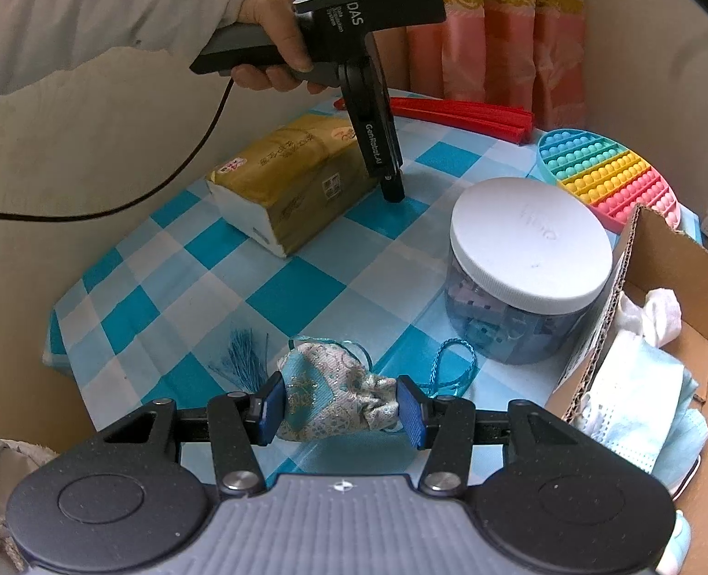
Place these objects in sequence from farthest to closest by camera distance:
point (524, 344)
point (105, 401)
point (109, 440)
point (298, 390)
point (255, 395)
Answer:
1. point (105, 401)
2. point (524, 344)
3. point (298, 390)
4. point (255, 395)
5. point (109, 440)

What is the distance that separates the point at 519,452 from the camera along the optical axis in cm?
6.3

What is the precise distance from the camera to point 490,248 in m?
0.165

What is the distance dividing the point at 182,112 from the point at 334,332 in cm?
32.1

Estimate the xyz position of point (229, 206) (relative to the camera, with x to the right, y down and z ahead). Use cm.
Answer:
(-10.7, -7.1, 27.8)

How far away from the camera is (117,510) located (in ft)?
0.124

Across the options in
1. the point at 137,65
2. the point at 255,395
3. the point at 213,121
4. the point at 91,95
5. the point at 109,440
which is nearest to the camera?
the point at 109,440

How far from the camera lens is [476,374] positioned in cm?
19.6

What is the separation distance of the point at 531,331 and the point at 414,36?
604 millimetres

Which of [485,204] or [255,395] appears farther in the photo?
[485,204]

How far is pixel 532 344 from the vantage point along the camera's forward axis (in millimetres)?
178

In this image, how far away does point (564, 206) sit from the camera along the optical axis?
177 mm

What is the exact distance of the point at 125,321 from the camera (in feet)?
0.844

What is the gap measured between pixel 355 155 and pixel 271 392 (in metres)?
0.223

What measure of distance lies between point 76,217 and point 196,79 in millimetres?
210

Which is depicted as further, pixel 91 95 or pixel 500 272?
pixel 91 95

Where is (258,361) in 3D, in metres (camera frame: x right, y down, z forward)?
(-0.064, 0.049, 0.220)

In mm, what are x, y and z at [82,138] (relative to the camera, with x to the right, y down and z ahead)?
(-281, -161, 248)

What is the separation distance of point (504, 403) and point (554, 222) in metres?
0.110

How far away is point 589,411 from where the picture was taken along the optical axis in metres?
0.109

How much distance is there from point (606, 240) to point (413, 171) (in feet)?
0.714

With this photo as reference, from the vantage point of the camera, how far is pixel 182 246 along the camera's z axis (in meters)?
0.309

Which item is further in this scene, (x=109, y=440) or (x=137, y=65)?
(x=137, y=65)
